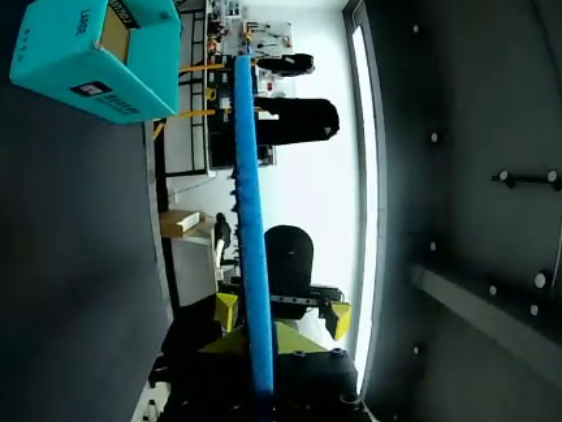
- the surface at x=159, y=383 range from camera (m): 2.252
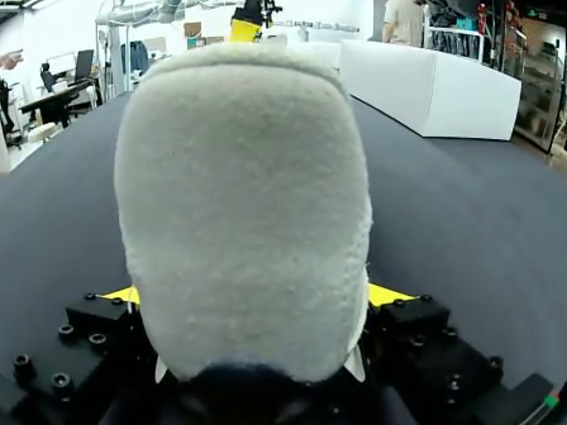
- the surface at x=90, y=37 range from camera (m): 2.924
